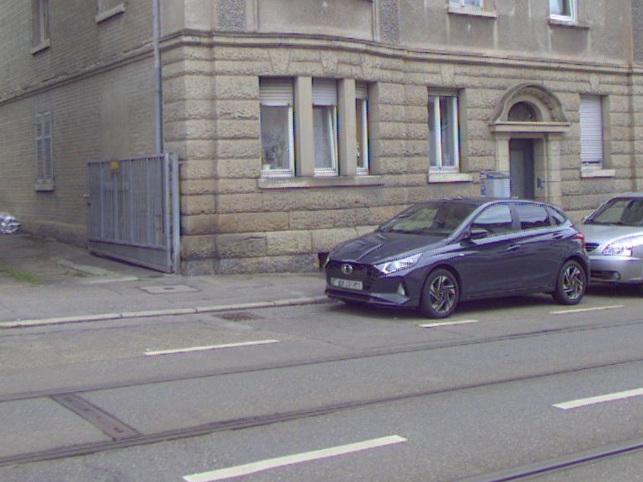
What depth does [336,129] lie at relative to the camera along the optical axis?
47.4ft

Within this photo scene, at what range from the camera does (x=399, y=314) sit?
1026 cm

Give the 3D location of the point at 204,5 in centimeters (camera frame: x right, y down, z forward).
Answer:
(-191, -368, 1316)

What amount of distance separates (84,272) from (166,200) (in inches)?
68.6

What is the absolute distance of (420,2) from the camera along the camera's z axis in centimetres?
1606

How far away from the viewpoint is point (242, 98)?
13.4 meters

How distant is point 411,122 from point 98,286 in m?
7.33

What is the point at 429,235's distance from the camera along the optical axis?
10.6 metres

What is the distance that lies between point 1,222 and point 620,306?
15.2 meters

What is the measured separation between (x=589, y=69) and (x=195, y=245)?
10661 mm

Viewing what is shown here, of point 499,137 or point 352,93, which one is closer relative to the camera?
point 352,93

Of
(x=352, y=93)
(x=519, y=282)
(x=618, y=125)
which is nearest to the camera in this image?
(x=519, y=282)

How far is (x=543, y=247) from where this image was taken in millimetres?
11711

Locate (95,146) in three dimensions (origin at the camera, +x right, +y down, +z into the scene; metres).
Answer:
(-4.50, -1.80, 16.05)

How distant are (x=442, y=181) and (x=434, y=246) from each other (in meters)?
6.13

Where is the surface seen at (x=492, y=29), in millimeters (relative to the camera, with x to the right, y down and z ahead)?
(3505, -4217, 17273)

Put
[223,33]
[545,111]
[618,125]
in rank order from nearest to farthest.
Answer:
1. [223,33]
2. [545,111]
3. [618,125]

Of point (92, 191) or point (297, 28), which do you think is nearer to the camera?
point (297, 28)

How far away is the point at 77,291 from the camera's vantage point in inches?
422

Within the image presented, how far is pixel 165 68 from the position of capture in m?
13.3

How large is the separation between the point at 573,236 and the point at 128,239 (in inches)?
286

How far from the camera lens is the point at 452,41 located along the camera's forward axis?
16.6 metres
